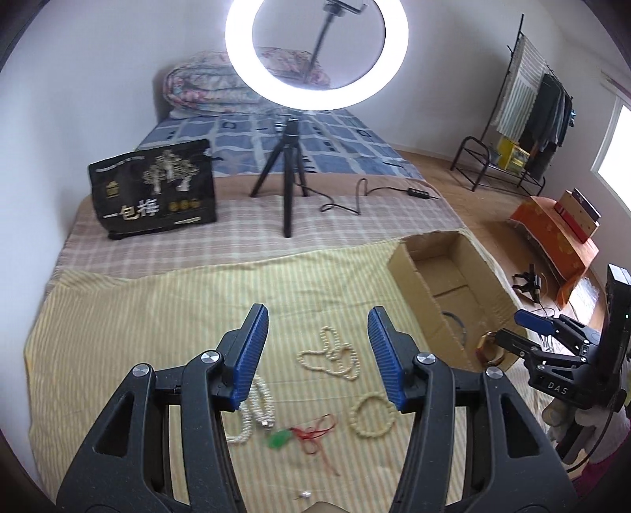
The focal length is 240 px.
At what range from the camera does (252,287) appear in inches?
13.05

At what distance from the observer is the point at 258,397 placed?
0.754 ft

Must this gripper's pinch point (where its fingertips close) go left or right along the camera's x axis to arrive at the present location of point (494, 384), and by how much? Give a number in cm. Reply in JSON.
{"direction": "right", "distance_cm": 6.0}

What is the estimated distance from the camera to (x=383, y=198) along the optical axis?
56.3 cm

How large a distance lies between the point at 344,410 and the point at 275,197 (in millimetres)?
405

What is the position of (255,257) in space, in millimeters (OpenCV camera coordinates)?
(-95, 13, 371)

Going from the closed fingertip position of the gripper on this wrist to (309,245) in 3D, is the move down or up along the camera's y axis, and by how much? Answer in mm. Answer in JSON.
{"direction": "up", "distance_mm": 41}

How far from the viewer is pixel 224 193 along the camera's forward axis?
47.4 cm

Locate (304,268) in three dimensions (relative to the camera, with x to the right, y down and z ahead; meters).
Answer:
(-0.018, 0.029, 0.371)

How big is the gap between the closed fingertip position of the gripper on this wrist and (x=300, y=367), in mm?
171

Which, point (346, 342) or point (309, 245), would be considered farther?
point (309, 245)

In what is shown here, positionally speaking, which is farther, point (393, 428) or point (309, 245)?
point (309, 245)

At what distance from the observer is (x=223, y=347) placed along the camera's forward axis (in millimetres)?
82

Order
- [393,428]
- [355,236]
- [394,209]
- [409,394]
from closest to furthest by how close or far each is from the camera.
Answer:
1. [409,394]
2. [393,428]
3. [355,236]
4. [394,209]

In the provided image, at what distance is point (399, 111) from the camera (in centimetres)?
154.0

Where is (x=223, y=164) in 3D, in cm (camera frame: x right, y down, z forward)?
(-24.0, -21.8, 57.1)

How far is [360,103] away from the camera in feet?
4.775

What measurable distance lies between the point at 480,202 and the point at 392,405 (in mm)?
1749

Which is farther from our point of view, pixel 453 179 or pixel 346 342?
pixel 453 179

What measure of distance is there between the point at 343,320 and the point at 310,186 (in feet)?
1.085

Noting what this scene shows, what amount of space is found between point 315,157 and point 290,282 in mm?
472

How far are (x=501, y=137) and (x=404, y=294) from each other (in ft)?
7.277

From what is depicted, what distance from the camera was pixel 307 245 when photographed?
407mm

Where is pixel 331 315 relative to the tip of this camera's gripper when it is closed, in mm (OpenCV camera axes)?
(21, 56, 194)

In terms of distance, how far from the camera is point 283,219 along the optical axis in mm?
425

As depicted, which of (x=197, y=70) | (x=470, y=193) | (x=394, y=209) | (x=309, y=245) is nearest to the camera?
(x=309, y=245)

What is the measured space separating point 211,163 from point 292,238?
18.8cm
